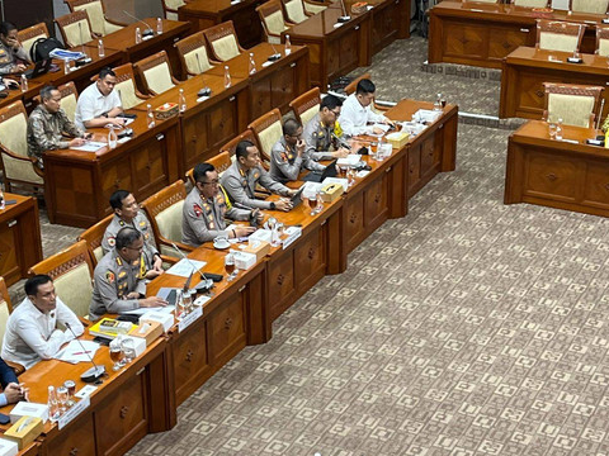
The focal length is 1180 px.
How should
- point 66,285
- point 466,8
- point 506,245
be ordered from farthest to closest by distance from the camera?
1. point 466,8
2. point 506,245
3. point 66,285

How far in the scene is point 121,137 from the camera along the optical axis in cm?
1066

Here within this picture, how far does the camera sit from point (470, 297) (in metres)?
9.47

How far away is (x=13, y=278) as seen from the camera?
31.7ft

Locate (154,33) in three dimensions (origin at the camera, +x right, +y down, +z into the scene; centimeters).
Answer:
(-177, -230, 1386)

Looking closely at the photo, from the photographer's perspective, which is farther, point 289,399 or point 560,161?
point 560,161

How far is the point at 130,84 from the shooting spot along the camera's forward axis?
11839 millimetres

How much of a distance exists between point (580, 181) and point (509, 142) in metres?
0.74

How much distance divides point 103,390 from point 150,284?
1.40 metres

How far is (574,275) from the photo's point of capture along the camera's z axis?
9808 mm

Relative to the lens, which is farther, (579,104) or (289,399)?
(579,104)

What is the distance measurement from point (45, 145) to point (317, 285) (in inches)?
110

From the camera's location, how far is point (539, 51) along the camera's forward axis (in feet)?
43.5

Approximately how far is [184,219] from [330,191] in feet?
4.11

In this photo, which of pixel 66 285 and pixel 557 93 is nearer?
pixel 66 285

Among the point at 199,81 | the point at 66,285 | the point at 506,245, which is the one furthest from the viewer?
the point at 199,81

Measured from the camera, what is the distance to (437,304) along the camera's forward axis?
30.7ft

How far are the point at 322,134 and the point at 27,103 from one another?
3171 mm

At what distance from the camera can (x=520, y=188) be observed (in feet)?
36.5

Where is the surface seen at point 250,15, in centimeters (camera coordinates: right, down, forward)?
(-71, -280, 1550)

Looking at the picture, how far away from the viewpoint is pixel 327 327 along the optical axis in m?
9.03

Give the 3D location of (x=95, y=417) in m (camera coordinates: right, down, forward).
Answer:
(-1.25, 1.13, 7.02)

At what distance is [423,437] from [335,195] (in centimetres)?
254
